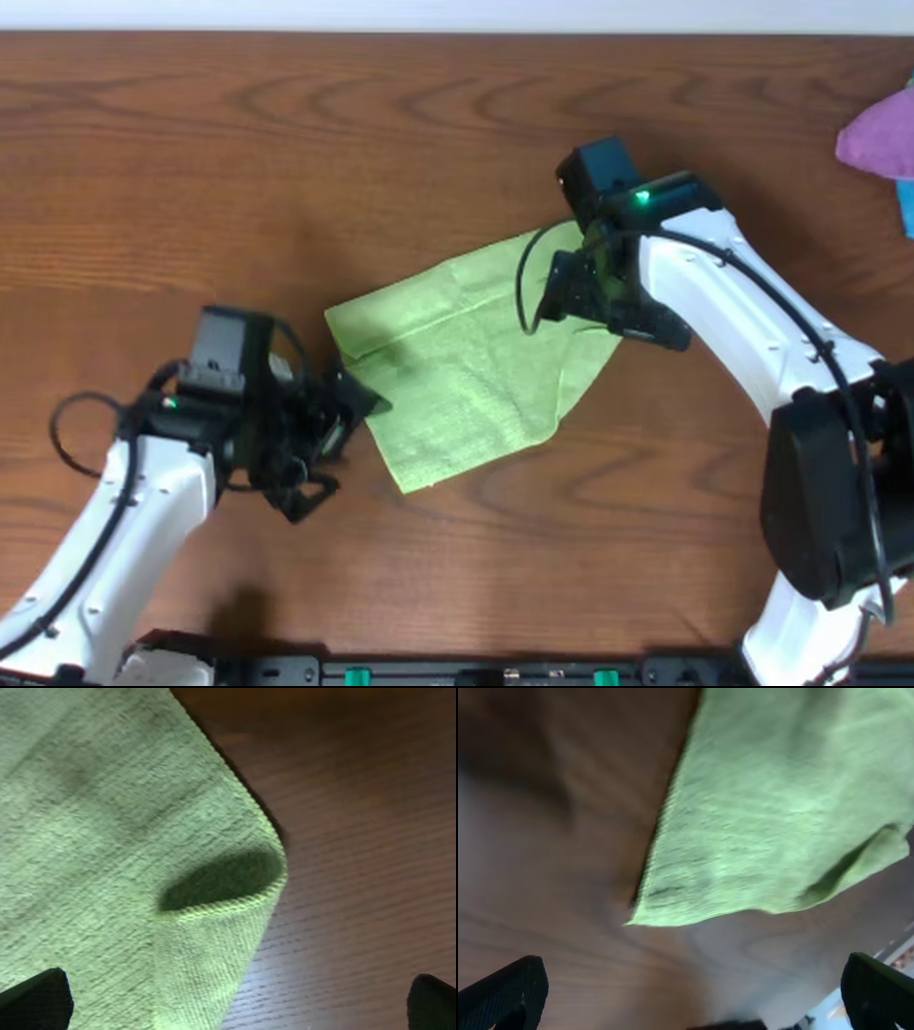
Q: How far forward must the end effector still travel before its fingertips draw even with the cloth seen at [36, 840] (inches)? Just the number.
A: 2.6
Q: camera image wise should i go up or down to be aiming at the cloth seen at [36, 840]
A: up
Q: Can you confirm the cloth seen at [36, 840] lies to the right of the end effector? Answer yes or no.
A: no
